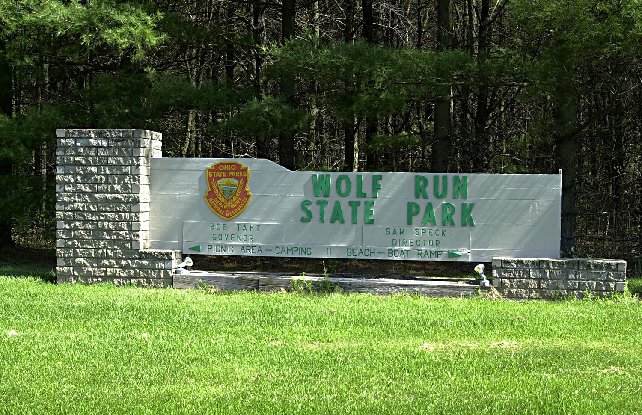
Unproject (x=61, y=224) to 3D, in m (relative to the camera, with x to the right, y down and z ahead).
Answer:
(-3.62, 0.24, 8.93)

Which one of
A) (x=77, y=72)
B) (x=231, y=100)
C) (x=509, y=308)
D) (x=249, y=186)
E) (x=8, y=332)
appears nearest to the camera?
(x=8, y=332)

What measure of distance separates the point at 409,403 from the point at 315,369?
3.25ft

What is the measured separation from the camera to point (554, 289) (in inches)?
317

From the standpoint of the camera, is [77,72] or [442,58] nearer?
[442,58]

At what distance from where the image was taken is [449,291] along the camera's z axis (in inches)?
324

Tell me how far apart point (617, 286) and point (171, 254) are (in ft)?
19.0

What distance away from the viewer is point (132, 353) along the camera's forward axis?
558cm

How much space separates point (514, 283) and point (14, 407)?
592 cm

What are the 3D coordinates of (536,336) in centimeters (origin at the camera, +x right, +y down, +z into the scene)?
(208, 125, 618)

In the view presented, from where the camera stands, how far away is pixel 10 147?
10.9 m

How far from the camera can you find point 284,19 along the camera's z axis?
12.8 m

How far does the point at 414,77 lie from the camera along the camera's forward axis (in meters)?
10.2

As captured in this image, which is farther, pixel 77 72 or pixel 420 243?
pixel 77 72

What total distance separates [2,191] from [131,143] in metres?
4.62

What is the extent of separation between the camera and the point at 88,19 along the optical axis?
10219 millimetres

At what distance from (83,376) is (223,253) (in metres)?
3.95

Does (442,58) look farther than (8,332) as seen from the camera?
Yes

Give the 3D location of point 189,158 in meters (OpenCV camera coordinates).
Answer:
(-1.78, -0.66, 8.68)

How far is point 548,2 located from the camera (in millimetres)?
9109

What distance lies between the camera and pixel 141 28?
10266 millimetres

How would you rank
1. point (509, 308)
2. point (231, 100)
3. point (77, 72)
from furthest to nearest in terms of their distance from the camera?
1. point (77, 72)
2. point (231, 100)
3. point (509, 308)

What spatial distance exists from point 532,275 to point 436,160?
487 centimetres
